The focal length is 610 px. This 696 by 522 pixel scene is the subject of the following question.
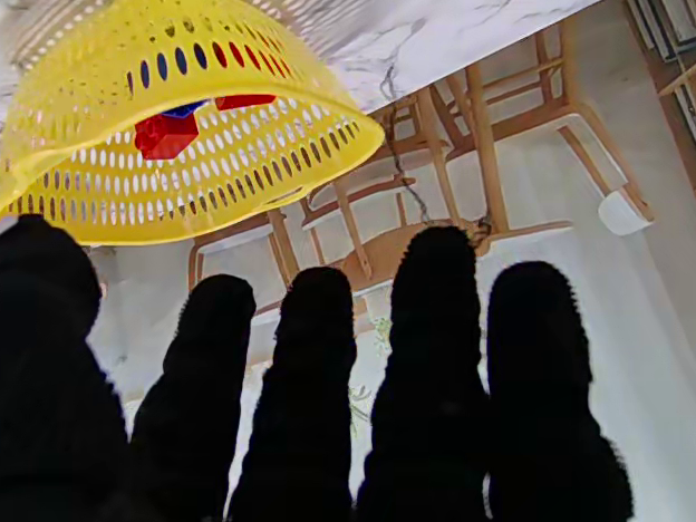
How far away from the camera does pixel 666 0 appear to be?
73.3cm

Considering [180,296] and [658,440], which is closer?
[658,440]

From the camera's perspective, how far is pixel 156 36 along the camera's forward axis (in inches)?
8.26

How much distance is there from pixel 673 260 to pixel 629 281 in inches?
2.03

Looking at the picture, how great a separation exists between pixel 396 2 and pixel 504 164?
46.3cm

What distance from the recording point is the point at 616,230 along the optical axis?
2.364 ft

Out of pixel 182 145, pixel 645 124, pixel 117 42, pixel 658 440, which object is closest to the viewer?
pixel 117 42

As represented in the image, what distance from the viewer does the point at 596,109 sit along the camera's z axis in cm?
74.0

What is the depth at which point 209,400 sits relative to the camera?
0.124m

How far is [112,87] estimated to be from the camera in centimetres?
20.3

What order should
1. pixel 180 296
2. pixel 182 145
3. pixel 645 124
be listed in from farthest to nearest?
pixel 180 296 → pixel 645 124 → pixel 182 145

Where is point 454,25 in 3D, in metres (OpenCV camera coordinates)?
(0.061, -0.139, 0.364)

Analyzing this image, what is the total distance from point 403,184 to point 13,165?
58.2 centimetres

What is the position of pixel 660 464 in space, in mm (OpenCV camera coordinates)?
(303, 199, 646)

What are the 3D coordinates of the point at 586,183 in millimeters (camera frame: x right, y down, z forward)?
(269, -90, 732)

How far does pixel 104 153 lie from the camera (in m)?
0.320

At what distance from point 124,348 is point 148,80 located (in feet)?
2.505

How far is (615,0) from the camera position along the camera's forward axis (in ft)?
2.444

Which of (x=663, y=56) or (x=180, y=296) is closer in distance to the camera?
(x=663, y=56)

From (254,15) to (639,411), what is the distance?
591 millimetres

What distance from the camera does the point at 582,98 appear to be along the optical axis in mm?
741

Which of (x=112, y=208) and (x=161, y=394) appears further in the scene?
(x=112, y=208)
